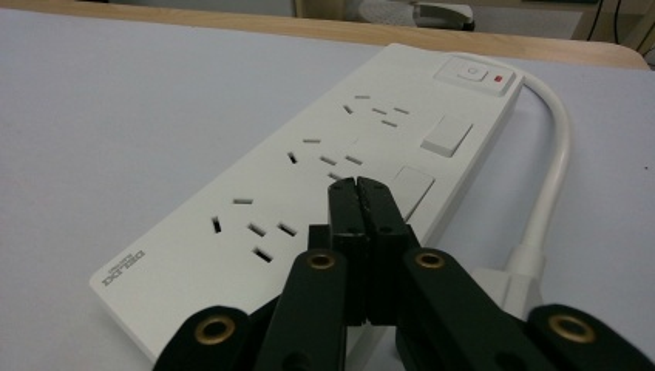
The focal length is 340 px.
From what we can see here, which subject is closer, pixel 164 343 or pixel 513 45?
pixel 164 343

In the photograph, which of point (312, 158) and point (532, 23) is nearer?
point (312, 158)

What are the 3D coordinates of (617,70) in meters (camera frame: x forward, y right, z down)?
(0.231, 0.201, -0.079)

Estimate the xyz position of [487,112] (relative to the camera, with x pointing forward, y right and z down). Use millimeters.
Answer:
(164, 79, -36)

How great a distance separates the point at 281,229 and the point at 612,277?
127mm

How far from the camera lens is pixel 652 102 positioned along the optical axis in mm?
204

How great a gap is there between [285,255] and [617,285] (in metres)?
0.125

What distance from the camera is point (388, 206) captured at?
0.281 feet

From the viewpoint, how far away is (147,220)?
0.518 feet

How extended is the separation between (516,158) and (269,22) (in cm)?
30.4

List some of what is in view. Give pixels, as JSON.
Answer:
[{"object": "power strip", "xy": [325, 176]}]

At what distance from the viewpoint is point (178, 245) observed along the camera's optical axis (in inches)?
4.65

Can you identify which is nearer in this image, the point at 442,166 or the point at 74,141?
the point at 442,166

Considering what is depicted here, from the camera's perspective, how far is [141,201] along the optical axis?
0.166m

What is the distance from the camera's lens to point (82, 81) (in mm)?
260

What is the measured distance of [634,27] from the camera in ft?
3.413

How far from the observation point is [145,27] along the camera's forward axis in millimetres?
329

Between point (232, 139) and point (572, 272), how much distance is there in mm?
177
